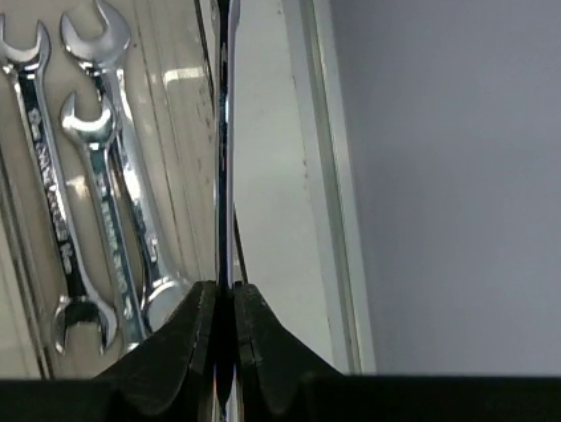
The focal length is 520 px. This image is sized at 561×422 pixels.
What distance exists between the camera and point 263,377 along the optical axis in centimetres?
8.0

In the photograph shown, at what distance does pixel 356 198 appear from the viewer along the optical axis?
1.009 feet

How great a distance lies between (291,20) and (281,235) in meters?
0.109

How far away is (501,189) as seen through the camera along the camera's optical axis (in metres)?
0.240

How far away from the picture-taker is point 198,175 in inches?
9.70

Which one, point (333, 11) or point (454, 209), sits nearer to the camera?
point (454, 209)

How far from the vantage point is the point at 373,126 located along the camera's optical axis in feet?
0.988

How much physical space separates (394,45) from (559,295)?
141mm

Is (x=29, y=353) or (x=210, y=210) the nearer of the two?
(x=29, y=353)

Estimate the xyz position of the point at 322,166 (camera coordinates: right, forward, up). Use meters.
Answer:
(0.022, 0.286, 0.024)

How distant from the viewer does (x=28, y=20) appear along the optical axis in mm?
208

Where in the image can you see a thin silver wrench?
(224, 104)

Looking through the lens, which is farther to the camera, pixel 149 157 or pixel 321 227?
pixel 321 227

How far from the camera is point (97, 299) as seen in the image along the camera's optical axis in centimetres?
22.7

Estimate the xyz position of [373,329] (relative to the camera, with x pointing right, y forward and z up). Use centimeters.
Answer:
(5.6, 32.2, -7.2)

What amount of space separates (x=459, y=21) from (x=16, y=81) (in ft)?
0.635

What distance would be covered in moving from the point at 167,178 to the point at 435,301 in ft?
0.518

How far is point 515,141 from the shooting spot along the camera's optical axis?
0.230 metres
